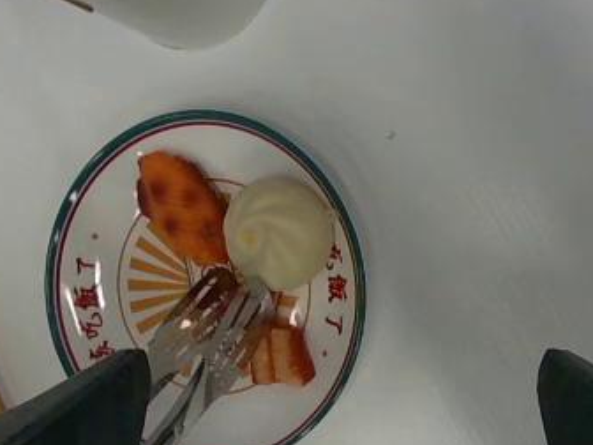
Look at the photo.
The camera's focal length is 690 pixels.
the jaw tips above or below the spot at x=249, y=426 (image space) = above
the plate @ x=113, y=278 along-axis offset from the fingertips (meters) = 0.187
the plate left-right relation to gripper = left
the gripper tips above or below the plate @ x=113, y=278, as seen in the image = below
